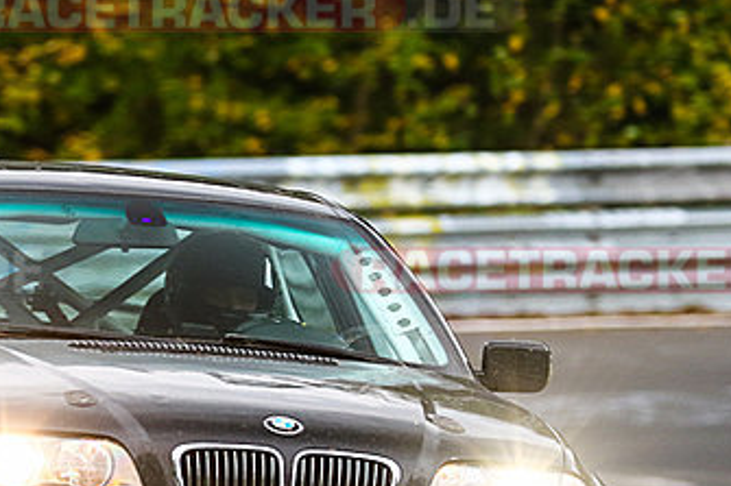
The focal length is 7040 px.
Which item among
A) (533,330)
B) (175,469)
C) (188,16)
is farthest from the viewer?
(188,16)

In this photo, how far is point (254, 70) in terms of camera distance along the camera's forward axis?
52.8 metres

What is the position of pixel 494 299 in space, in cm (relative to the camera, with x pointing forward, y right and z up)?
(4359, 80, -35)

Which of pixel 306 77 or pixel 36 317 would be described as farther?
pixel 306 77

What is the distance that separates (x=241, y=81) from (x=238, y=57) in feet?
1.82

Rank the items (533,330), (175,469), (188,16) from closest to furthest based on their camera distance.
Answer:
(175,469)
(533,330)
(188,16)

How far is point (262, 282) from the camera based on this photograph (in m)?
19.4

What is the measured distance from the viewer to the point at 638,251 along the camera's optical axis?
147 feet

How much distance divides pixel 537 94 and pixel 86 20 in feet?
16.1

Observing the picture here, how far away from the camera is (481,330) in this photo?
4233cm

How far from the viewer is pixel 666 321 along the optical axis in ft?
144

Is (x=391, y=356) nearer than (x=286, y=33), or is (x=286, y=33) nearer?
(x=391, y=356)

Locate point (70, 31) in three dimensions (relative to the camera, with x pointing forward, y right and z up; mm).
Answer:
(50583, -2116, 1521)

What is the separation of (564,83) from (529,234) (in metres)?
9.95

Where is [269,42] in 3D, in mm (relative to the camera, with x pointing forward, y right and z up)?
(52237, -712, 1488)

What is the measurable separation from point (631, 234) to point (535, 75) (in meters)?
9.13

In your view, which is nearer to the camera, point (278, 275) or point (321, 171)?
point (278, 275)

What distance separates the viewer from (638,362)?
39.7 metres

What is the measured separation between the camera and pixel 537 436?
17.8 metres

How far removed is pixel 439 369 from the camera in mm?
19365

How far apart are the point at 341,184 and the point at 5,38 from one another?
673 centimetres

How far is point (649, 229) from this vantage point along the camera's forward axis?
44989mm

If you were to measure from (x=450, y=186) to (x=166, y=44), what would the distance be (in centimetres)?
692
